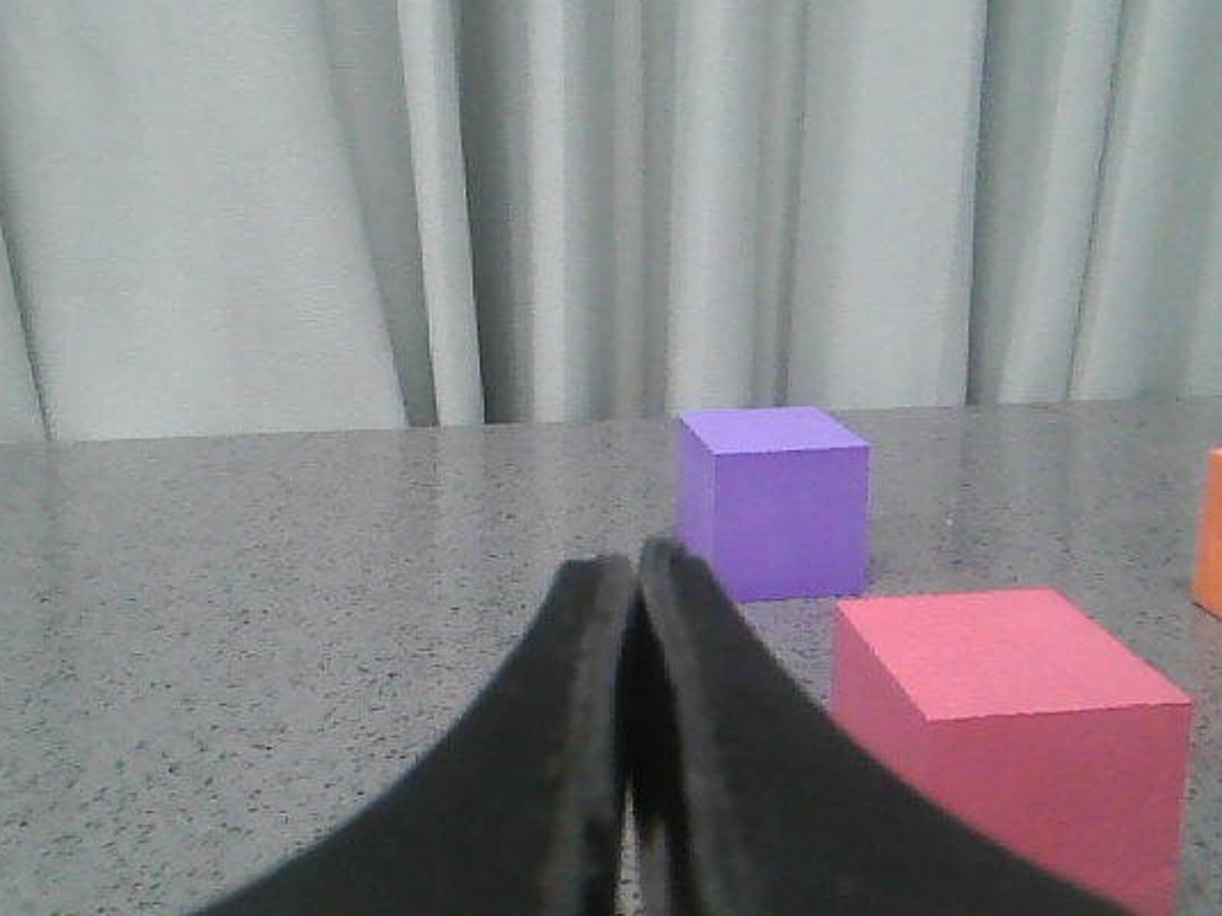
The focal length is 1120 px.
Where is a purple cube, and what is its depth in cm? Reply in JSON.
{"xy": [773, 478], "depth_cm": 41.6}
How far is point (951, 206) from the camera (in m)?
0.685
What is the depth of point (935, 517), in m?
0.516
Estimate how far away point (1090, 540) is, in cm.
49.0
